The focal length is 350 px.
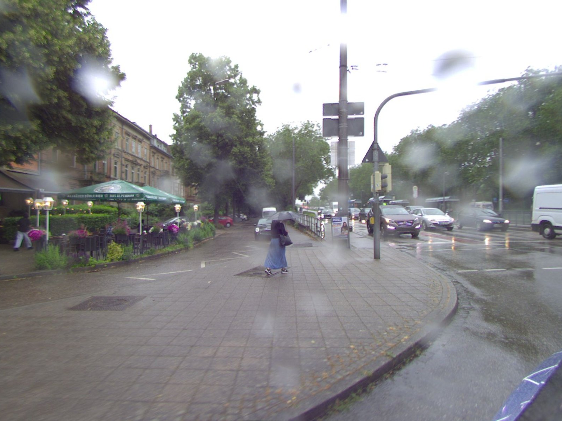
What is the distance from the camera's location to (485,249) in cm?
1326

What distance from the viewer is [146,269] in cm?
1030

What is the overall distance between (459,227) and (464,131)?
52005 mm

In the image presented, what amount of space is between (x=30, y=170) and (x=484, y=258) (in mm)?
29551

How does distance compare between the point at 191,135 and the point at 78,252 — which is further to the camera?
the point at 191,135

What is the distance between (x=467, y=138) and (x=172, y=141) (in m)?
51.4

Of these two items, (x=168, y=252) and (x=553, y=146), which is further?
(x=553, y=146)

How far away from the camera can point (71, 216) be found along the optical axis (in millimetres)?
18896

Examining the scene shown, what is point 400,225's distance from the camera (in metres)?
18.7

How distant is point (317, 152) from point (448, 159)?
952 inches

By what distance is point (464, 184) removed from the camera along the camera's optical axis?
263 ft

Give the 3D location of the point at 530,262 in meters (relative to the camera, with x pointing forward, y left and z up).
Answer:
(9.98, -6.73, -1.36)

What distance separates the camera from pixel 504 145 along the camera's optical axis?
61.9 m

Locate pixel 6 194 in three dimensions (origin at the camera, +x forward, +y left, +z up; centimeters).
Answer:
(2305, 1925, 105)

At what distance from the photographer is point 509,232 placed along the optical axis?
19.9 metres

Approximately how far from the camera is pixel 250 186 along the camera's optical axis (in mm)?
36678

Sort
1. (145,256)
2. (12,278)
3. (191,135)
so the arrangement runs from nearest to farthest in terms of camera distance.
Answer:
(12,278)
(145,256)
(191,135)

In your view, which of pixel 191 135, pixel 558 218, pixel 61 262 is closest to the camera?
pixel 61 262

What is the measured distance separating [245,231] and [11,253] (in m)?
19.8

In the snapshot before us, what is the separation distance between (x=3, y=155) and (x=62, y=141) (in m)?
3.13

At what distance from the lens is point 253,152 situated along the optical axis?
3647cm

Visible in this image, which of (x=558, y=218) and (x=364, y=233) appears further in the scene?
(x=364, y=233)

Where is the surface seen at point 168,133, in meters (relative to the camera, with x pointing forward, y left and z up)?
(37.08, 12.30, 8.06)
